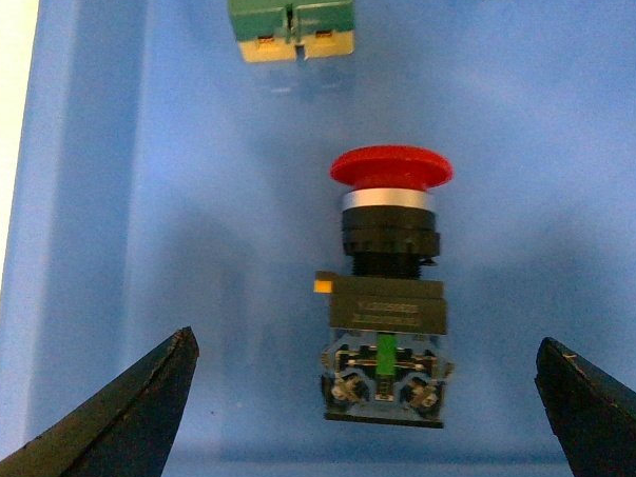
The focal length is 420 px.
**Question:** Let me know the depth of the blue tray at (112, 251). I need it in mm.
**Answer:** 149 mm

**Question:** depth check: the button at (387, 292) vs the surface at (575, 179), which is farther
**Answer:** the surface at (575, 179)

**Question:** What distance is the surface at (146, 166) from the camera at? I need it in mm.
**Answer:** 161 mm

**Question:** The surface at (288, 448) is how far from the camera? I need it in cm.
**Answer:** 13.4 cm

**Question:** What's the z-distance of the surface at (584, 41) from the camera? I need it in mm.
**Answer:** 160 mm

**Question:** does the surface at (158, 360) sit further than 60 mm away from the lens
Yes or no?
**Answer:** yes

